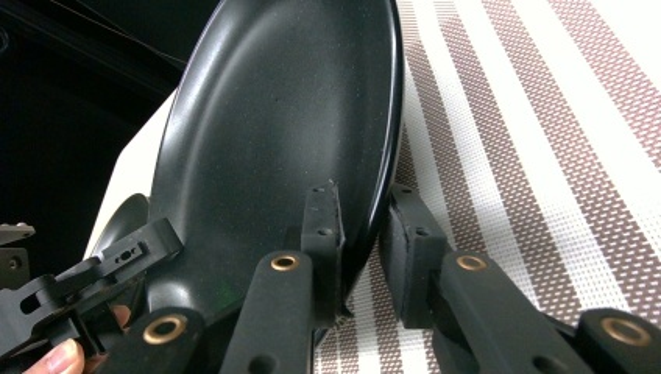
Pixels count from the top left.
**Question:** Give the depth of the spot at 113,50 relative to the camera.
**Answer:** 145.6 cm

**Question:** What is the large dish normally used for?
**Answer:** It is normally used for serving or eating food.

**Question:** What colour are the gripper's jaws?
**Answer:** The gripper's jaws are black.

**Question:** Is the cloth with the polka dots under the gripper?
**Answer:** The cloth is striped, not polka-dotted.

